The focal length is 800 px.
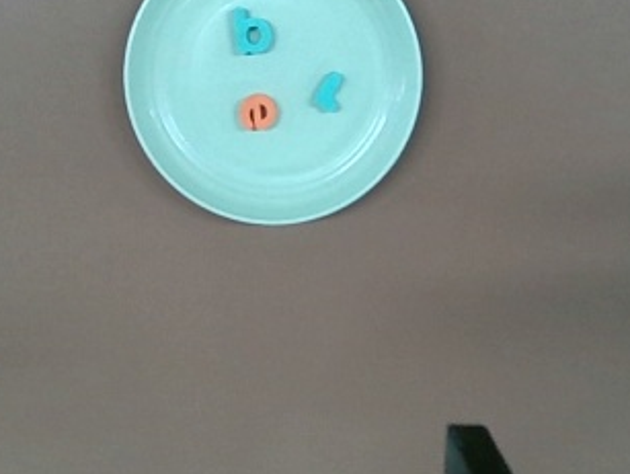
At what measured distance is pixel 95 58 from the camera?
54.0 centimetres

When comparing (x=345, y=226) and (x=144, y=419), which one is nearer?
(x=345, y=226)

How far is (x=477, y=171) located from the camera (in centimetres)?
56.1

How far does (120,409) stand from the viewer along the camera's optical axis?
0.612m

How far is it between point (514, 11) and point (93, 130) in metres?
0.303

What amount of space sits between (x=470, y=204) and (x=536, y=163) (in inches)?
2.10

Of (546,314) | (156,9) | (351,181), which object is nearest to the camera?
(156,9)

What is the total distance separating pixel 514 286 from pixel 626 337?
9.0 cm

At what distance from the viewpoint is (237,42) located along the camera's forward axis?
1.736 ft

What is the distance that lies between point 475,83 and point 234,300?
0.231m

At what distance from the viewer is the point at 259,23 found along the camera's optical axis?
52.5 cm

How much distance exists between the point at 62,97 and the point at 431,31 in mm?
262

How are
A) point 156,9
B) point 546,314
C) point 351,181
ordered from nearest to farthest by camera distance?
point 156,9
point 351,181
point 546,314

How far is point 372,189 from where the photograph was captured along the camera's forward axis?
56.4cm

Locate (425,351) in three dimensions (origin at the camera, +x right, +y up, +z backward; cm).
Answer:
(8.0, -8.2, -59.7)

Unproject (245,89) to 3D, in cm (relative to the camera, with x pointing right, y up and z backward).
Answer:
(-4.8, 10.2, -54.1)

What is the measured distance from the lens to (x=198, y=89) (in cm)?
54.1

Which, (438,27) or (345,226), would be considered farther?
(345,226)

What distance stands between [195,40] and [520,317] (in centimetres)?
30.4

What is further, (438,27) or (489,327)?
(489,327)

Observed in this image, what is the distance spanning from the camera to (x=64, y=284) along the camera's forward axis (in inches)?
23.07

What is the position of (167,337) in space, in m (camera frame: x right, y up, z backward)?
(-0.110, -0.074, -0.596)

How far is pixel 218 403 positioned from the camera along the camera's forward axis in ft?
2.001
